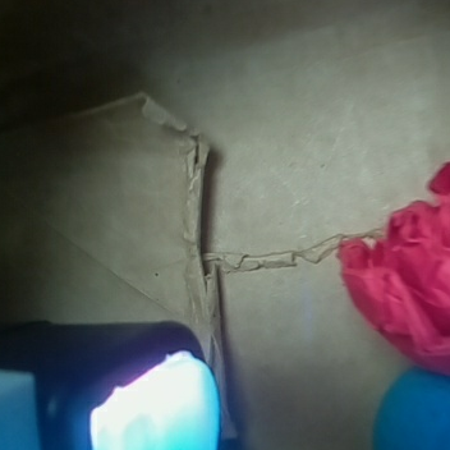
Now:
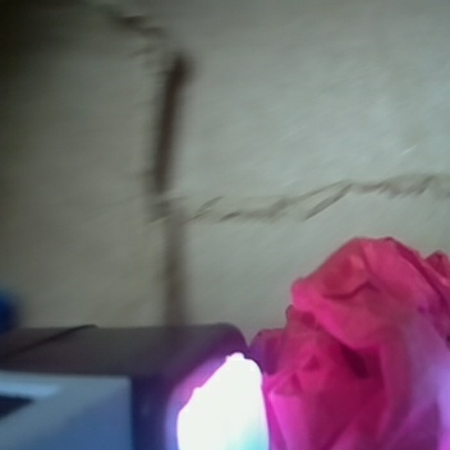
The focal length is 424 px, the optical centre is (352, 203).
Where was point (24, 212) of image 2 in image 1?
[99, 276]
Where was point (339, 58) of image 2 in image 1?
[329, 142]
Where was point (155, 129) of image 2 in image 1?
[197, 206]
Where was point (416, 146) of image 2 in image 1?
[391, 203]
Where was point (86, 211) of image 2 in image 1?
[149, 271]
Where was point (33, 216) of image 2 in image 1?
[107, 278]
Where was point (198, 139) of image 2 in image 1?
[230, 211]
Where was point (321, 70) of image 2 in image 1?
[317, 153]
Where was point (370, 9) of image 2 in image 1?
[349, 104]
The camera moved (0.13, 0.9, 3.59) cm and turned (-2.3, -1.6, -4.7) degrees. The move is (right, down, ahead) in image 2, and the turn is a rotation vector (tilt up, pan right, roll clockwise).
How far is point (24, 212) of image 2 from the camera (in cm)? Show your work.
In image 1: (99, 276)
Lens distortion: too large to triangulate
Depth by eye ~ 9.8 cm
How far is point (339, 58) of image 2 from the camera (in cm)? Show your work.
In image 1: (329, 142)
Lens distortion: small
Without the rotation = (329, 142) rotated by (2.3, 1.6, 4.7) degrees = (347, 123)
Disparity in y = 123 - 58 = 65 px
Pixels from centre = 123 - 203 = -80 px
Depth = (focal length * move down - pixels from centre * move ahead) / disparity = (424 * 0.9 - (-80) * 3.59) / 65 = (381.6 - (-287.2)) / 65 = 668.8 / 65 = 10.3 cm
